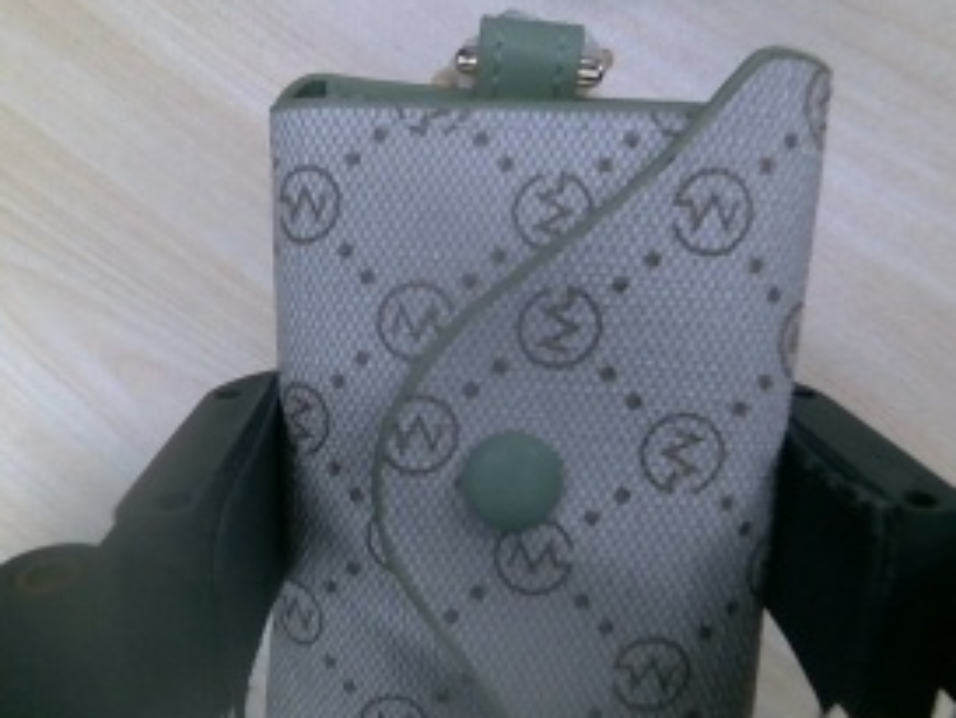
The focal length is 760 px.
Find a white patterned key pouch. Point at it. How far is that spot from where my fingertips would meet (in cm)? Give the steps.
Where the fingertips would meet: at (496, 422), depth ≈ 11.2 cm
White patterned key pouch: at (544, 243), depth ≈ 7.6 cm
Forward = object depth - fingertip depth = 7.6 - 11.2 = -3.6 cm
Right of the fingertips ≈ 0.2 cm
Down from the fingertips ≈ -2.0 cm
Straight-line distance = √(forward² + right² + down²) = √((-3.6)² + 0.2² + (-2.0)²) = 4.1 cm
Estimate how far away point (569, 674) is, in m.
0.084
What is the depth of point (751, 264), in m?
0.075
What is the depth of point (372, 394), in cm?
8.0
